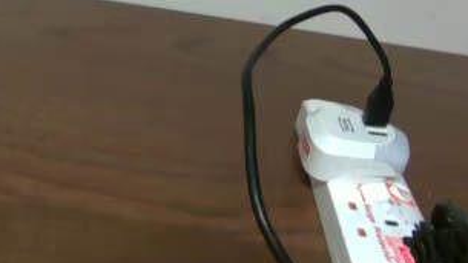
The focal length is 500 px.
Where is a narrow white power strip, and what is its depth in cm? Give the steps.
Pixel: (355, 154)
Edge pixels: (326, 235), (420, 216)
Size in pixels = √((420 - 326)² + (235 - 216)²) = 96 px
Real size ≈ 6.3 cm
Distance from the camera = focal length · real size / size in pixels = 500 · 6.3 / 96 = 32.8 cm
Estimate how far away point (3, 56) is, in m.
0.48
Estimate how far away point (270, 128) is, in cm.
43.5
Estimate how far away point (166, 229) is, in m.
0.32
